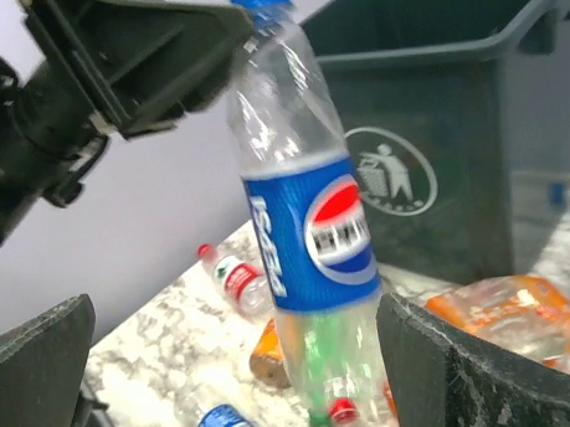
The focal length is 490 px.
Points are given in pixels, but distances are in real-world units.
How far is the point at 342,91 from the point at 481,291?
287 mm

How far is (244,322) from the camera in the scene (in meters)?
0.75

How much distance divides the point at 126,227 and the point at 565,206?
698mm

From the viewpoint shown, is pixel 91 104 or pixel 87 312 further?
pixel 91 104

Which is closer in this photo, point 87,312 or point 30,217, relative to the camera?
point 87,312

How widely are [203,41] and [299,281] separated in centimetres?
12.6

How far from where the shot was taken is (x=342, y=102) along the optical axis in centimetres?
54.9

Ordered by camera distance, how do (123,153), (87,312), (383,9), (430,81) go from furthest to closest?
1. (123,153)
2. (383,9)
3. (430,81)
4. (87,312)

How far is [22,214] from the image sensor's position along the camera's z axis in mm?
333

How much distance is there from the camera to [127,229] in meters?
0.87

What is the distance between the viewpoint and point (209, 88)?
10.97 inches

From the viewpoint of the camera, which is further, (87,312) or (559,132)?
(559,132)

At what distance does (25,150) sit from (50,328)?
0.22m

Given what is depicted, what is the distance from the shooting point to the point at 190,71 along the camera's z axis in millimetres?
242

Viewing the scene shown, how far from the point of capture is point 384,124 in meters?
0.54

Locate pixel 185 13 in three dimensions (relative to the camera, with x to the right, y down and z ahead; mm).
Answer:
(-48, -97, 237)

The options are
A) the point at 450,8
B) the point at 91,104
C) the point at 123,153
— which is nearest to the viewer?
the point at 91,104

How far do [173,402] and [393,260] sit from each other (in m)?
0.38

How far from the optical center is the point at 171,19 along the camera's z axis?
0.784 feet

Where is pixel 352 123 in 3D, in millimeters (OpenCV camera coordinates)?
(75, -101, 565)

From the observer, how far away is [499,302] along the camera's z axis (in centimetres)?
57.0

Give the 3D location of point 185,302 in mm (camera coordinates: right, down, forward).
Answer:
(-176, 157, 844)

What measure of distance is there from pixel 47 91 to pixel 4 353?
0.22 m
